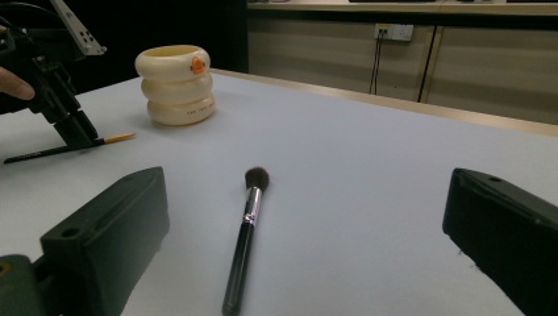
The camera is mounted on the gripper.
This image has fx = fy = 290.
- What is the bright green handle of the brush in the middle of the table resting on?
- The handle is black, not green; it rests on the white table.
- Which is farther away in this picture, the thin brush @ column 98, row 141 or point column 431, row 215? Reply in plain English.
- It's the thin brush @ column 98, row 141.
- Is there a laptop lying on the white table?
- No, there is no laptop on the white table.
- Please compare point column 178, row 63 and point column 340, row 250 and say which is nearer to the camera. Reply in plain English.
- That's point column 340, row 250.
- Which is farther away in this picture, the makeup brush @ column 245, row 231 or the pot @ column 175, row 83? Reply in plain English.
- Looks like the pot.
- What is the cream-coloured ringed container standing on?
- The cream-coloured container is standing on the white table.
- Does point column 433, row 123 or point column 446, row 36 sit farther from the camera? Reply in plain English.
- Farther: point column 446, row 36
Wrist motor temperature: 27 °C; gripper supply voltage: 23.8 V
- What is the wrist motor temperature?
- 27 °C
